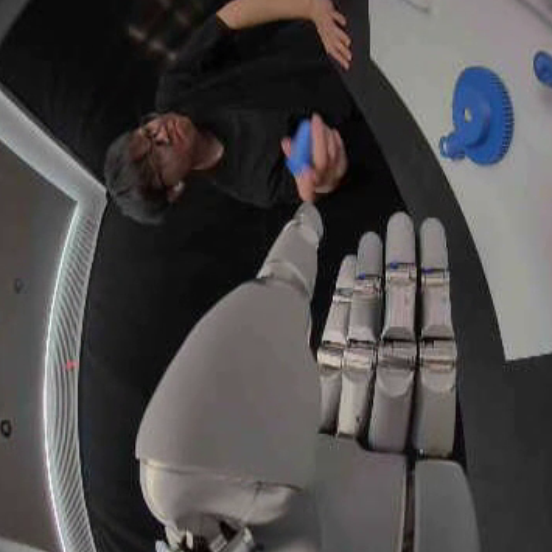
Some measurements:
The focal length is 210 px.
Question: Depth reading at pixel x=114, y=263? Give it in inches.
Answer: It's about 46.4 inches away.

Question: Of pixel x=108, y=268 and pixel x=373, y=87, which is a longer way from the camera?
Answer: Farther: pixel x=108, y=268

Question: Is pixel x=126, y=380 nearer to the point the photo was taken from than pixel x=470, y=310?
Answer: no

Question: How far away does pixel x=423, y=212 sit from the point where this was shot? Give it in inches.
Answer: Approximately 10.0 inches.

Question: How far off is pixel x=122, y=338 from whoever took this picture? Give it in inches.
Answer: Maybe 39.8 inches.

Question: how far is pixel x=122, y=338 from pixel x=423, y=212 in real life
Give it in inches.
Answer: Close to 53.3 inches.

